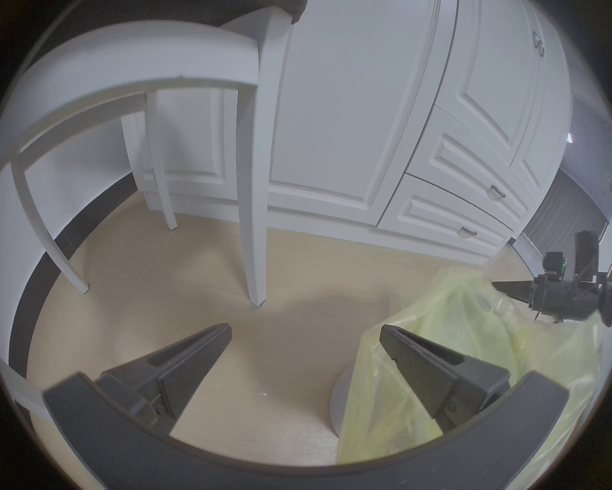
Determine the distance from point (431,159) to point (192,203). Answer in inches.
Approximately 27.0 in.
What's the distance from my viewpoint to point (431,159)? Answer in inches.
I'd estimate 12.8 in.
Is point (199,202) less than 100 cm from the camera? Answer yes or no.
Yes
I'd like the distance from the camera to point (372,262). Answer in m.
It's roughly 0.494 m from the lens.
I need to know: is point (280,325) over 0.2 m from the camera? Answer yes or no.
Yes
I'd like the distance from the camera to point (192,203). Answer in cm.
It's about 44.5 cm away.
